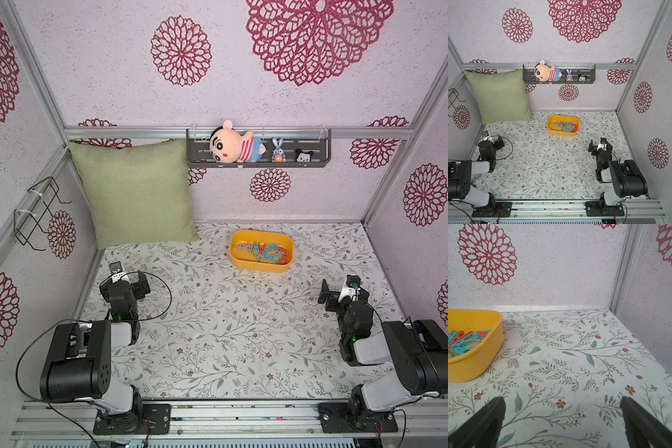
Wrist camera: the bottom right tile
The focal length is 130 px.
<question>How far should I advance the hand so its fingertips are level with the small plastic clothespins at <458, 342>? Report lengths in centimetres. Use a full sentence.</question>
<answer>Projected onto the approach axis, the distance from the fingertips to the small plastic clothespins at <458, 342> comes to 19.5 centimetres.</answer>
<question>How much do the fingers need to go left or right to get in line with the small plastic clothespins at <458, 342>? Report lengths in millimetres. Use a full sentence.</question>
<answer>The left/right displacement of the small plastic clothespins at <458, 342> relative to the tool tip is 250 millimetres left.</answer>
